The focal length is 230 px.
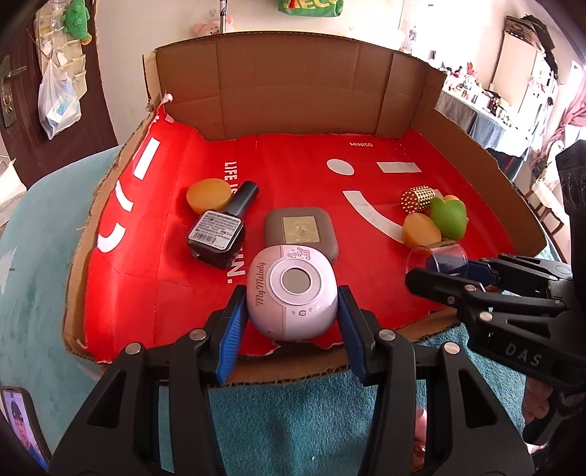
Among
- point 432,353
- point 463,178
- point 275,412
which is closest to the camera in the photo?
point 432,353

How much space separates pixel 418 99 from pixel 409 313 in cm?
29.9

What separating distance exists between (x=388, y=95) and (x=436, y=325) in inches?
11.27

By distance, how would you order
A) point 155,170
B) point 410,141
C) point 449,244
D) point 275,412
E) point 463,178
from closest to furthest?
point 275,412
point 449,244
point 155,170
point 463,178
point 410,141

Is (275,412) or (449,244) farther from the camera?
(449,244)

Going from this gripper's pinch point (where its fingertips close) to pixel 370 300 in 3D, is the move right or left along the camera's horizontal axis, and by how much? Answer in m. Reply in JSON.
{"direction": "right", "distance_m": 0.055}

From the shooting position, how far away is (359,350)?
0.073 m

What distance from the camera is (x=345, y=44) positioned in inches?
7.37

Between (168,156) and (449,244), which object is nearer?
(449,244)

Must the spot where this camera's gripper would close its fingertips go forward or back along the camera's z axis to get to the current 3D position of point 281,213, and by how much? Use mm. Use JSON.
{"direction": "forward", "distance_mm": 29}

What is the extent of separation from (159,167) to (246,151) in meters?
0.104

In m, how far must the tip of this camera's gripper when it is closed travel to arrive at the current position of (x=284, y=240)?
0.035

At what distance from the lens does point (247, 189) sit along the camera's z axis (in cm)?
18.0

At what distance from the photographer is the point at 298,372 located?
0.270 ft

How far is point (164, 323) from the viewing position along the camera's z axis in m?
0.112

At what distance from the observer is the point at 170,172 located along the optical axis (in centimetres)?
18.1

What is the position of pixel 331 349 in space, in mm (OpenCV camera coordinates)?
(20, 57, 101)

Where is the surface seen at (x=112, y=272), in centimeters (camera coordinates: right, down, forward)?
(-10.9, 2.3, 10.5)

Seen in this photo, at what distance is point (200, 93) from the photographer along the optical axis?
0.208 metres

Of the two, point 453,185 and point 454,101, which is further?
point 454,101

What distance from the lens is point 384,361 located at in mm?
66

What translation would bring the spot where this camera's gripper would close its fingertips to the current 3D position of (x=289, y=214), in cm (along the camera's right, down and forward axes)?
(-0.1, -4.9, 2.9)

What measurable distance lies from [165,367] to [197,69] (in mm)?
265

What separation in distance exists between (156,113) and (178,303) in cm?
19.0

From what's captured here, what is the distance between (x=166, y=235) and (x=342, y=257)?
131mm

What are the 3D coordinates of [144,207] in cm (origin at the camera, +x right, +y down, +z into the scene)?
(-11.3, -2.1, 14.7)

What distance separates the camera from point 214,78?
7.80 inches
